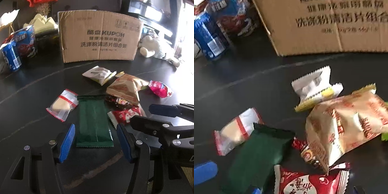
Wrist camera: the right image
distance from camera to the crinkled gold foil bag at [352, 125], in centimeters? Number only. 13.2
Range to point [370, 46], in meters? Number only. 0.232
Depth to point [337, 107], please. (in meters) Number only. 0.142
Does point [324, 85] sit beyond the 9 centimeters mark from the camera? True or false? True
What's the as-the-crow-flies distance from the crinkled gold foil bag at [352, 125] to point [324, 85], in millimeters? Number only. 68
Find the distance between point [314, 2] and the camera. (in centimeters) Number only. 21.7
